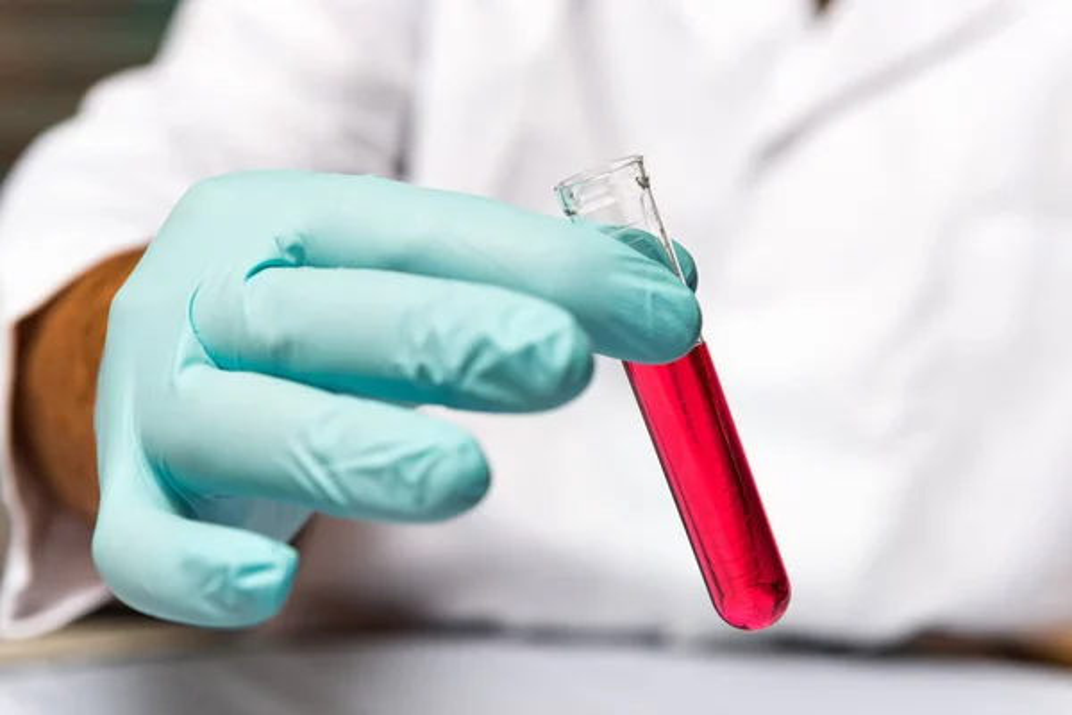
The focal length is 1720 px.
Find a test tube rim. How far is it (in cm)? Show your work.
Pixel: (599, 172)
Endpoints: (554, 188), (642, 156)
Size in pixels = √((642 - 554)² + (188 - 156)²) = 94 px
Actual size ≈ 1.8 cm
Depth = focal length · actual size / size in pixels = 1720 · 1.8 / 94 = 32.9 cm
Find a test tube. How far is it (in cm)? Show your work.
Pixel: (692, 420)
Endpoints: (603, 167), (763, 628)
Size in pixels = √((763 - 603)² + (628 - 167)²) = 488 px
Actual size ≈ 9.7 cm
Depth = focal length · actual size / size in pixels = 1720 · 9.7 / 488 = 34.2 cm
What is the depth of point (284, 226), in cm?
35.1
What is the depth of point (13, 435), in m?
0.48
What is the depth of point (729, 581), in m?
0.34
